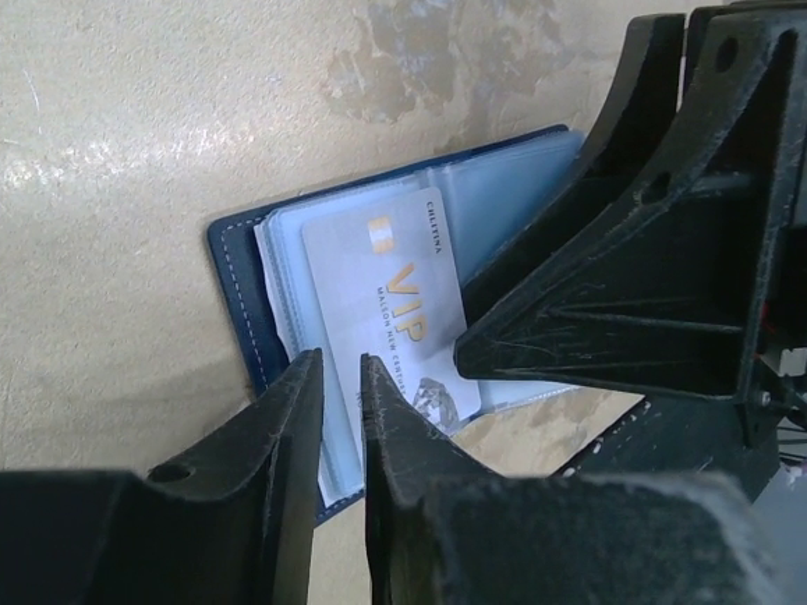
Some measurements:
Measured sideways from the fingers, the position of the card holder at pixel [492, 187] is 2.1 inches right.
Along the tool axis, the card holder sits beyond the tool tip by 2.9 inches.
